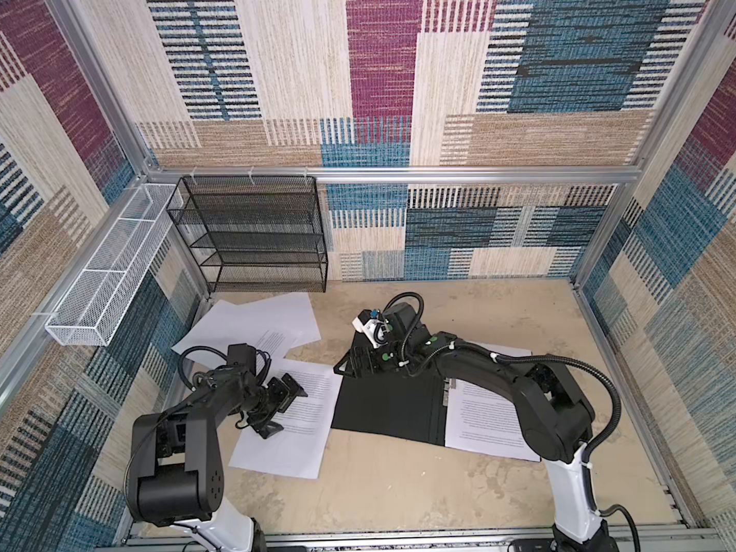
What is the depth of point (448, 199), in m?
1.058
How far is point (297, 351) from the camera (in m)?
1.074
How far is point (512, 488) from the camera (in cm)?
84.9
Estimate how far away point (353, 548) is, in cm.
77.9
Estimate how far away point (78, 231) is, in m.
0.754
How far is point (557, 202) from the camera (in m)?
1.067
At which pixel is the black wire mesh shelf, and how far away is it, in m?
(243, 234), 1.121 m
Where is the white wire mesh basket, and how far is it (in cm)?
(92, 313), 71.5 cm
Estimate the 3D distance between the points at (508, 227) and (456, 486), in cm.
72.0
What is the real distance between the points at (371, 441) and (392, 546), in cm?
21.6
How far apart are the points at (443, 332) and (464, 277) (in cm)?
57.3
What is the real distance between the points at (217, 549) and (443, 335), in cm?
51.0
